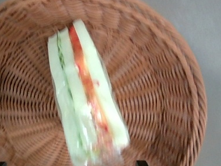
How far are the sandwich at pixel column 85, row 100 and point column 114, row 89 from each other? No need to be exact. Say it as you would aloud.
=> four inches
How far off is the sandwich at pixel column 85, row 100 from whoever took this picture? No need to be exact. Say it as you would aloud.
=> eight inches
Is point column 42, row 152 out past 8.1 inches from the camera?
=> yes
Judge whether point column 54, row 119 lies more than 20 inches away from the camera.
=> no
